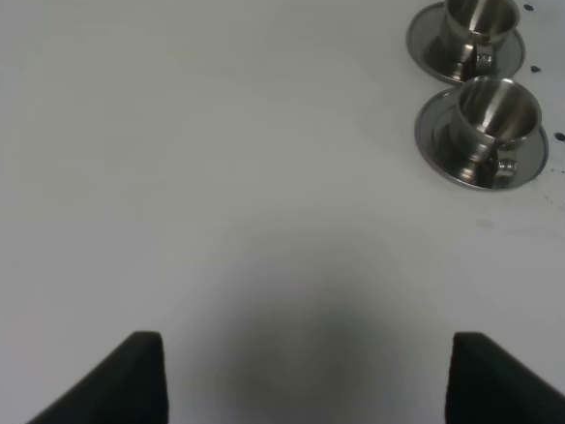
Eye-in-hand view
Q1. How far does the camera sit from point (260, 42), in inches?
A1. 21.4 in, roughly.

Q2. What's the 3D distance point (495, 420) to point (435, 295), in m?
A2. About 0.335 m.

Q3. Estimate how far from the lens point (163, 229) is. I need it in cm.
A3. Its depth is about 42.6 cm.

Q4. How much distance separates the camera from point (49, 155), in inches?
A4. Depth: 18.0 in.

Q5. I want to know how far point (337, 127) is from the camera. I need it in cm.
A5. Its depth is about 49.3 cm.

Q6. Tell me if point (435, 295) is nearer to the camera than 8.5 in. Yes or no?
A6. no

